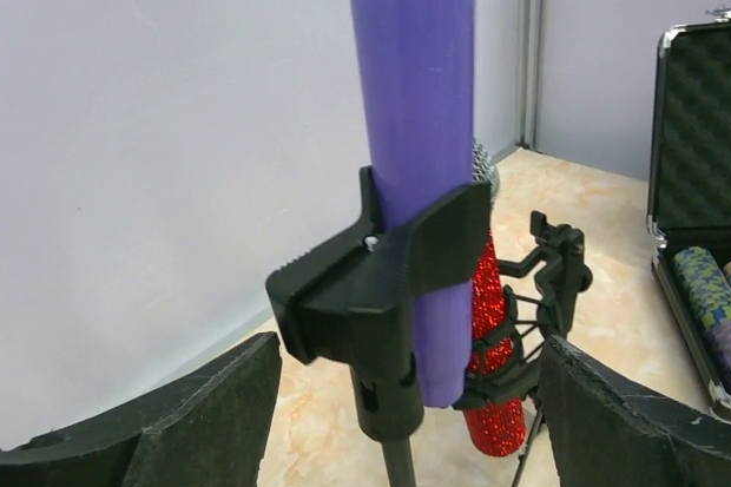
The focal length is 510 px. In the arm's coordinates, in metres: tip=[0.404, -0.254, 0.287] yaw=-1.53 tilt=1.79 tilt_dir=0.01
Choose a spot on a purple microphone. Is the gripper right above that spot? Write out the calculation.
Purple microphone: pixel (412, 32)
Spot straight below the gripper: (404, 349)
Offset right in the picture: about 0.013 m
Offset up in the picture: about 0.039 m
Picture right, in the arm's axes = (cos(yaw), sin(yaw)) = (cos(-1.53), sin(-1.53)) = (0.041, -0.999)
Picture up, in the arm's axes = (-sin(yaw), cos(yaw)) = (0.999, 0.041)
Move = offset right * picture right + offset up * picture up = 0.013 * (0.041, -0.999) + 0.039 * (0.999, 0.041) = (0.039, -0.011) m
Goal = tip + move = (0.404, -0.254) + (0.039, -0.011) = (0.443, -0.265) m
Length of the move = sqrt(0.039^2 + (-0.011)^2) = 0.041 m
Lined up (within 0.02 m)? 0.041 >= 0.02, so no
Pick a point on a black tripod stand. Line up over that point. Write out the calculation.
Black tripod stand: pixel (342, 294)
Spot straight below the gripper: (404, 349)
Offset right in the picture: about -0.012 m
Offset up in the picture: about -0.006 m, ignoring height (the point only appears above the landing spot because of the viewpoint)
Picture right, in the arm's axes = (cos(yaw), sin(yaw)) = (cos(-1.53), sin(-1.53)) = (0.041, -0.999)
Picture up, in the arm's axes = (-sin(yaw), cos(yaw)) = (0.999, 0.041)
Move = offset right * picture right + offset up * picture up = -0.012 * (0.041, -0.999) + (-0.006) * (0.999, 0.041) = (-0.006, 0.012) m
Goal = tip + move = (0.404, -0.254) + (-0.006, 0.012) = (0.398, -0.242) m
Length of the move = sqrt((-0.006)^2 + 0.012^2) = 0.013 m
Already lined up (within 0.02 m)? 0.013 < 0.02, so yes
